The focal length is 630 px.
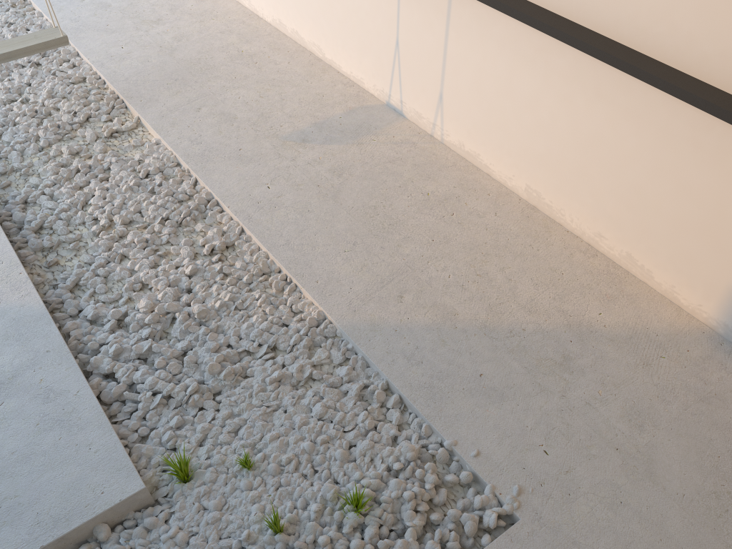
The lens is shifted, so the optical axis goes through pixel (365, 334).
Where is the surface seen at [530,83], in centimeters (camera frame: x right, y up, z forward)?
(64, 97, 246)

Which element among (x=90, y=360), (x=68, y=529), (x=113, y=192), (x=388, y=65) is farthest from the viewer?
(x=388, y=65)

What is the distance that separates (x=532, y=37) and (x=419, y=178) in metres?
0.76

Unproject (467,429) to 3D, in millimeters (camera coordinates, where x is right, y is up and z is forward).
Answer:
(326, -305, 2021)

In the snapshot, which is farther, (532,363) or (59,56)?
(59,56)

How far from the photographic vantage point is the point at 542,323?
7.58 feet

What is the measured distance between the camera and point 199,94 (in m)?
3.37

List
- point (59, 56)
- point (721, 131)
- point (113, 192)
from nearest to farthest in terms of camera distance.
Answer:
point (721, 131) < point (113, 192) < point (59, 56)

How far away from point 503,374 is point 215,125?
1.99 m

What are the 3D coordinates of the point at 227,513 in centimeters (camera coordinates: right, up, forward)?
(-41, -53, 186)

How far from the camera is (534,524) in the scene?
1.81 metres

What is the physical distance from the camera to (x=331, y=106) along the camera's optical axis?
10.8ft

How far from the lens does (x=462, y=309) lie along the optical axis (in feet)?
7.74

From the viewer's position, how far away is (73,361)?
213 centimetres

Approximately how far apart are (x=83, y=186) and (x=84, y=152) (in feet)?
0.94

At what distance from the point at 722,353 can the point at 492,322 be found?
0.80 meters

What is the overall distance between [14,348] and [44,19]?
9.47 ft

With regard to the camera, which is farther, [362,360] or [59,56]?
[59,56]

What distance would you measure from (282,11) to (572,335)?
8.89 ft

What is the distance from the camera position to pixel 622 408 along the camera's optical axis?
81.5 inches

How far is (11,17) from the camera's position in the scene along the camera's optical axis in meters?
4.03

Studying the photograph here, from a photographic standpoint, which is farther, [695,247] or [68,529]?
[695,247]

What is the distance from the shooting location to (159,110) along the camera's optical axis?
10.7 feet
